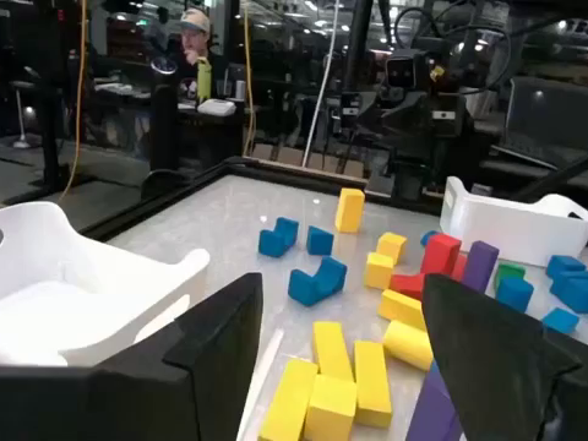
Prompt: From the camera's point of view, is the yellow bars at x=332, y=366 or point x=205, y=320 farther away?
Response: the yellow bars at x=332, y=366

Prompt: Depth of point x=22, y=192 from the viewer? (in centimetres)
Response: 263.3 centimetres

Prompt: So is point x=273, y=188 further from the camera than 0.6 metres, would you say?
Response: yes

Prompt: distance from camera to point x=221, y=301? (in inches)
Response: 3.4 inches

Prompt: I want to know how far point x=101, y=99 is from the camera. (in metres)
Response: 2.175 metres

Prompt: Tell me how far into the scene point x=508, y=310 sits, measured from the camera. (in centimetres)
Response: 7.9 centimetres

